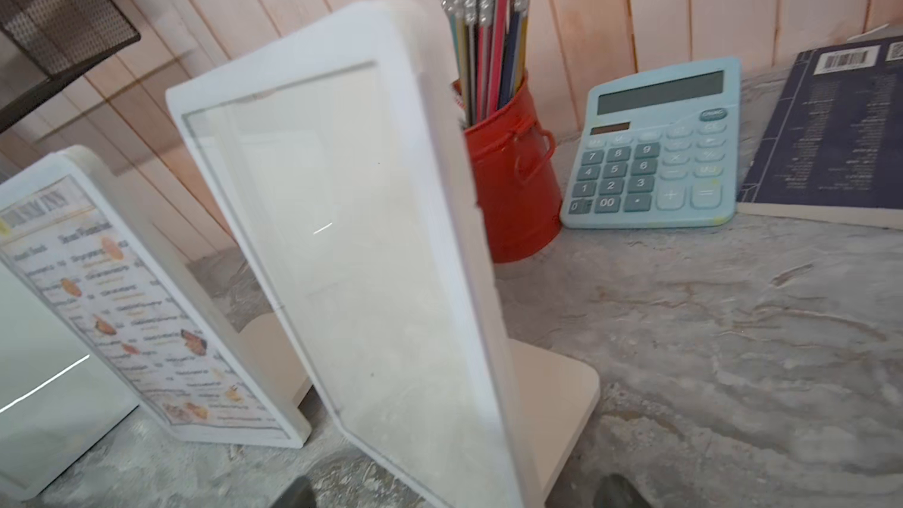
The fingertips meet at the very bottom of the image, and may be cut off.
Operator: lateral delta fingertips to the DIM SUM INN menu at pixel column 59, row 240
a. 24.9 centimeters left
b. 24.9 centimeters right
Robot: a
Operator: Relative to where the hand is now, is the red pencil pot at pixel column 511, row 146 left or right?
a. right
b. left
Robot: a
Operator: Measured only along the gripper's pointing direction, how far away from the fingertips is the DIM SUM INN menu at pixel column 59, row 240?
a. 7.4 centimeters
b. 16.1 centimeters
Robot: b
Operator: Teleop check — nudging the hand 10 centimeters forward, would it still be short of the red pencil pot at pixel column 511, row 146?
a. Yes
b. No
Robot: a
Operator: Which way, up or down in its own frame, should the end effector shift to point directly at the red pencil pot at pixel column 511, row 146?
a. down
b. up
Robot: b
